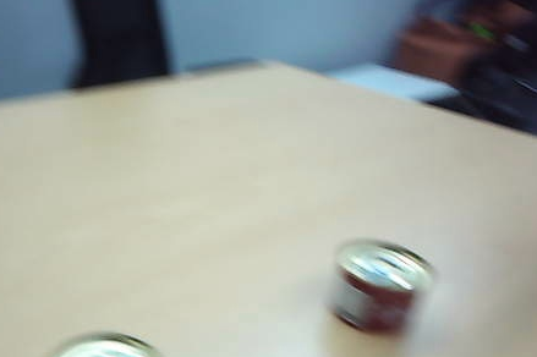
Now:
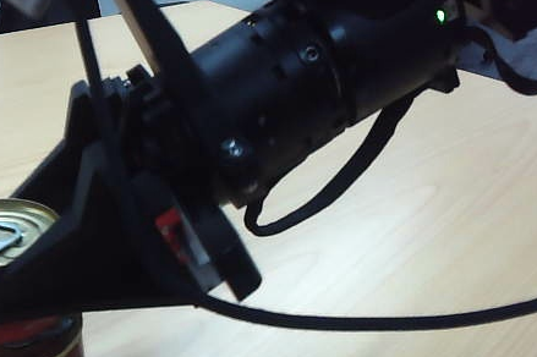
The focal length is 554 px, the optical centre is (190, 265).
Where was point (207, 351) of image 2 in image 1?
out of view
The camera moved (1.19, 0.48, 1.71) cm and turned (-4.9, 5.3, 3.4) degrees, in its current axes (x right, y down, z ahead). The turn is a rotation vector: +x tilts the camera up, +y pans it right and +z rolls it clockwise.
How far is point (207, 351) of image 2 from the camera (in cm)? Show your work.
In image 1: out of view, so can't triangulate
Estimated depth ≈ 29.2 cm
